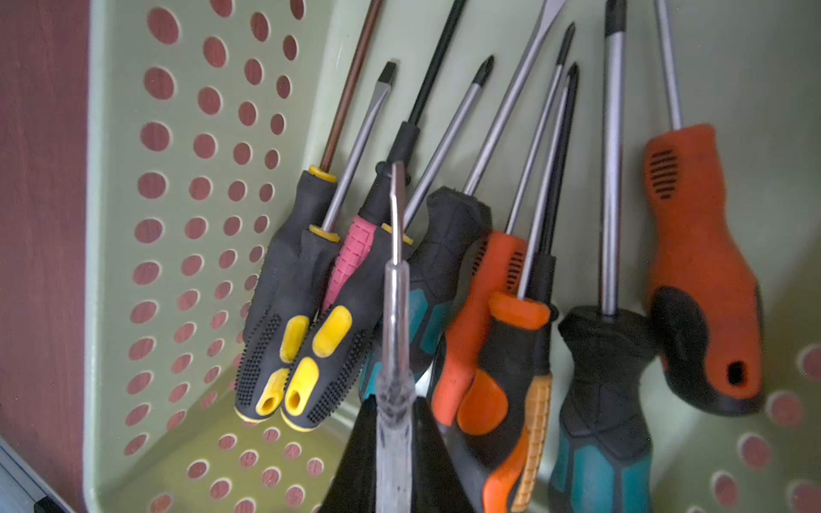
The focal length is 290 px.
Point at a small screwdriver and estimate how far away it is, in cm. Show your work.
Position in the image: (272, 346)
Opposite edges: (244, 419), (390, 61)
Apparent size = sqrt((390 - 244)**2 + (419 - 61)**2) = 387 px
Physical size ~ 15.8 cm
Distance = focal length * physical size / apparent size = 290 * 15.8 / 387 = 11.8 cm
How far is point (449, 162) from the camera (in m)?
0.123
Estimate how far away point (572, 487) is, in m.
0.102
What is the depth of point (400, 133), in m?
0.123
